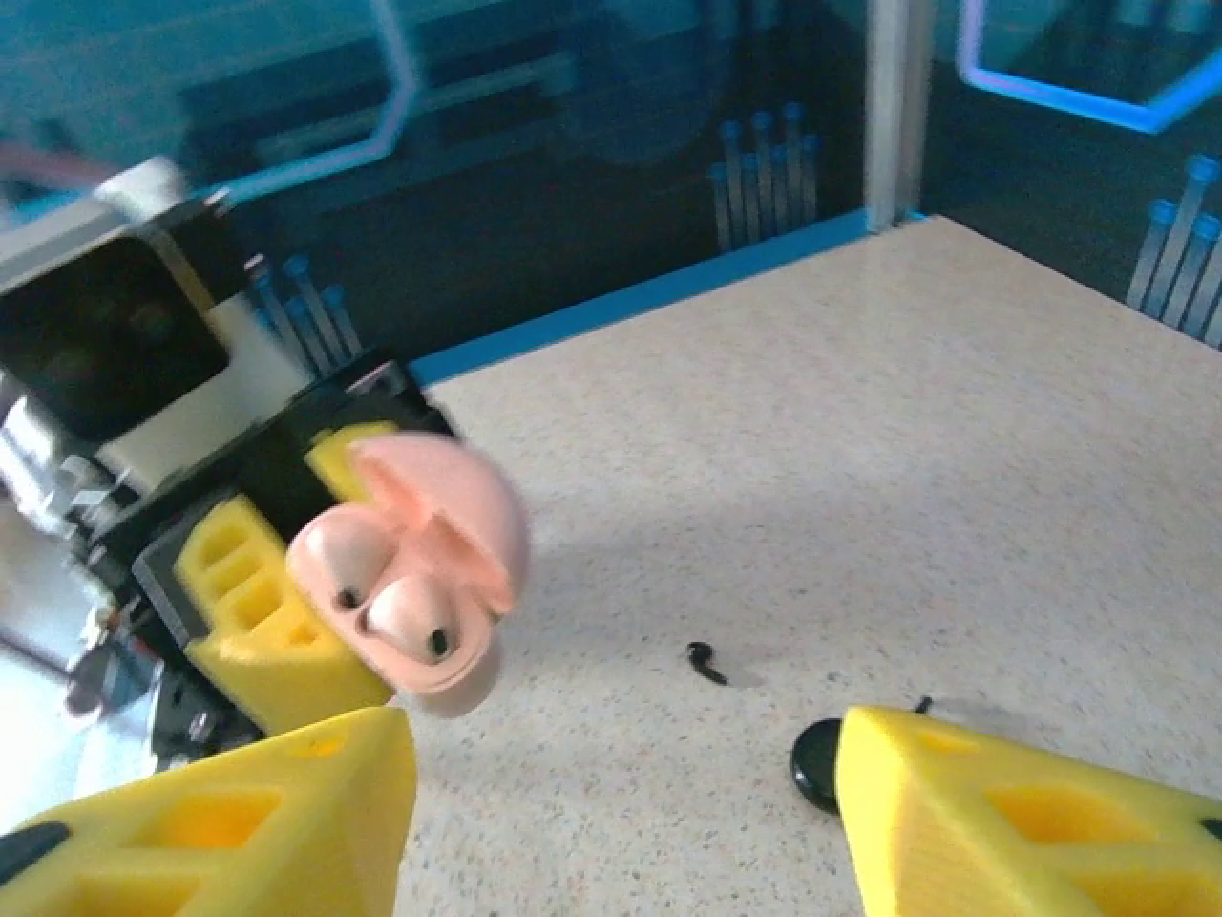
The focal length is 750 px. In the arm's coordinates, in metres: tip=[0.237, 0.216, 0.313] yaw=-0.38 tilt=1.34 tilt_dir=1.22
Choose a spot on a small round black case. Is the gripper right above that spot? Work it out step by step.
Small round black case: pixel (821, 767)
Spot straight below the gripper: below the image
Offset right in the image ≈ 0.060 m
Offset up in the image ≈ 0.144 m
Image right, in the arm's axes = (cos(yaw), sin(yaw)) = (cos(-0.38), sin(-0.38)) = (0.929, -0.371)
Image up, in the arm's axes = (-sin(yaw), cos(yaw)) = (0.371, 0.929)
Move = offset right × image right + offset up × image up = 0.060 × (0.929, -0.371) + 0.144 × (0.371, 0.929) = (0.109, 0.112) m
Goal = tip + move = (0.237, 0.216) + (0.109, 0.112) = (0.346, 0.328) m
Distance to move = √(0.109² + 0.112²) = 0.156 m
Lined up (within 0.02 m)? 0.156 ≥ 0.02, so no
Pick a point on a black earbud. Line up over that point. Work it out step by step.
Black earbud: pixel (707, 661)
Spot straight below the gripper: below the image
Offset right in the image ≈ 0.008 m
Offset up in the image ≈ 0.224 m
Image right, in the arm's axes = (cos(yaw), sin(yaw)) = (cos(-0.38), sin(-0.38)) = (0.929, -0.371)
Image up, in the arm's axes = (-sin(yaw), cos(yaw)) = (0.371, 0.929)
Move = offset right × image right + offset up × image up = 0.008 × (0.929, -0.371) + 0.224 × (0.371, 0.929) = (0.091, 0.205) m
Goal = tip + move = (0.237, 0.216) + (0.091, 0.205) = (0.328, 0.421) m
Distance to move = √(0.091² + 0.205²) = 0.224 m
Lined up before moving (within 0.02 m)? 0.224 ≥ 0.02, so no
